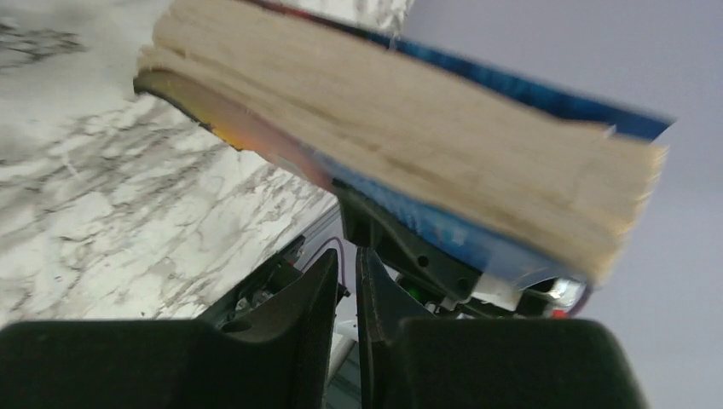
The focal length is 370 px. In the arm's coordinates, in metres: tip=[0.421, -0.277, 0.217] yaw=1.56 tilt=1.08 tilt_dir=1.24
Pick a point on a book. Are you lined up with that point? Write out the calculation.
Book: at (485, 155)
Going straight down, the gripper lands at: (12, 72)
Error right in the image ≈ 0.044 m
Error up in the image ≈ 0.038 m, ignoring height (the point only appears below the landing spot because of the viewpoint)
Image right, in the arm's axes = (cos(yaw), sin(yaw)) = (cos(1.56), sin(1.56)) = (0.011, 1.000)
Image up, in the arm's axes = (-sin(yaw), cos(yaw)) = (-1.000, 0.011)
Move = error right × image right + error up × image up = 0.044 × (0.011, 1.000) + 0.038 × (-1.000, 0.011) = (-0.038, 0.044) m
Target = tip + move = (0.421, -0.277) + (-0.038, 0.044) = (0.383, -0.233) m
Distance to move = √((-0.038)² + 0.044²) = 0.058 m
Lined up (within 0.02 m)? 0.058 ≥ 0.02, so no
